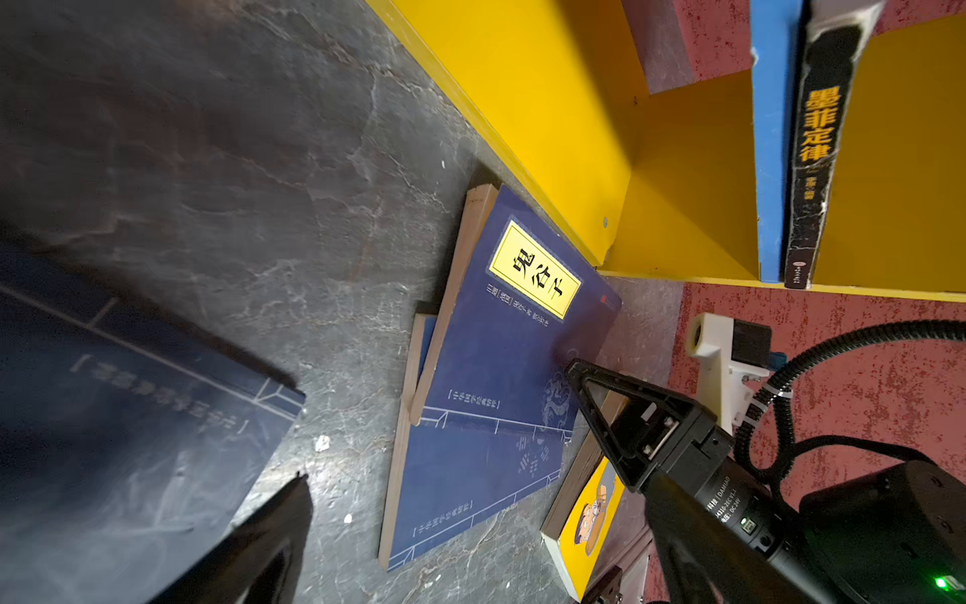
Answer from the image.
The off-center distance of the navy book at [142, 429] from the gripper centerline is 10 cm to the left.
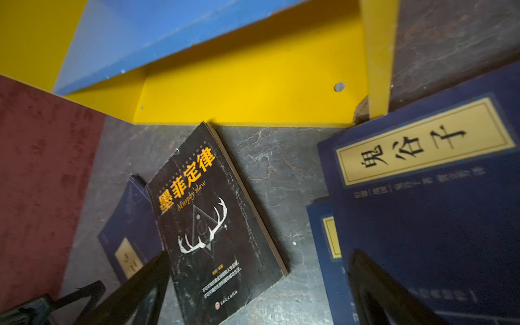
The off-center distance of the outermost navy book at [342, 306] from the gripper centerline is 7 cm to the right.
